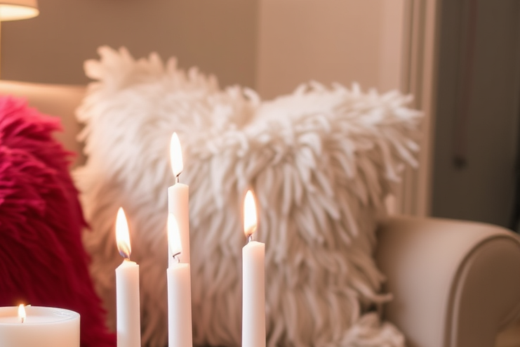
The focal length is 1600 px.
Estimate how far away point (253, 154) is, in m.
2.120
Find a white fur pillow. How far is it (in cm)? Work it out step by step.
Position in the image: (288, 180)
Opposite edges: (78, 111), (404, 343)
Span in the image = sqrt((404 - 78)^2 + (343 - 111)^2) = 400 px
Physical span: about 54.9 cm
Distance = focal length * physical span / span in the image = 1600 * 54.9 / 400 = 219.6 cm
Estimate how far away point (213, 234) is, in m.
2.149
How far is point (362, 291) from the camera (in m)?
2.224
